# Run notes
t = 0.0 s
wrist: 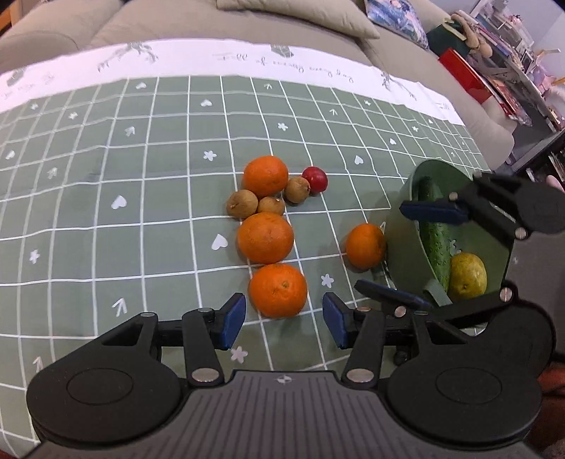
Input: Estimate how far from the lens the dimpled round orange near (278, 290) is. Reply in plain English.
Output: The camera sees the dimpled round orange near (278, 290) at a depth of 19.1 cm.
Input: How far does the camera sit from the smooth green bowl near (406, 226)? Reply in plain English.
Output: The smooth green bowl near (406, 226) has a depth from the camera of 20.9 cm.
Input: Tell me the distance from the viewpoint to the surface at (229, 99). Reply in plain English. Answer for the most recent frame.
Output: The surface at (229, 99) has a depth from the camera of 31.6 cm.
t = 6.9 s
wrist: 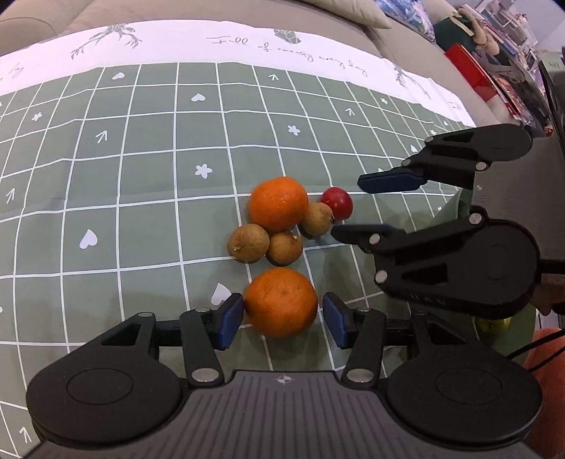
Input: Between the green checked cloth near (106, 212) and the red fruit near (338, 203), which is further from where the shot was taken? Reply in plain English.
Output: Seen from the camera, of the red fruit near (338, 203) and the green checked cloth near (106, 212) the further one is the red fruit.
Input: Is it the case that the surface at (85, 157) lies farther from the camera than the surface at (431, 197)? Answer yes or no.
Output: no
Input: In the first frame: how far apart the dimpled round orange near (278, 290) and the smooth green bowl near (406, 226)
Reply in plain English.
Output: The dimpled round orange near (278, 290) and the smooth green bowl near (406, 226) sit about 12.1 cm from each other.
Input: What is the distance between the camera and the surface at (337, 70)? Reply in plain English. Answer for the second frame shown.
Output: The image puts the surface at (337, 70) at a depth of 34.9 cm.
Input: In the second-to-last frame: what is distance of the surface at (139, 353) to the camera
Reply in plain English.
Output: Measured from the camera, the surface at (139, 353) is 6.4 cm away.
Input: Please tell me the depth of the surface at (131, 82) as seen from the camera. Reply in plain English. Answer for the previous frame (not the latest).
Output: Measured from the camera, the surface at (131, 82) is 28.6 cm away.
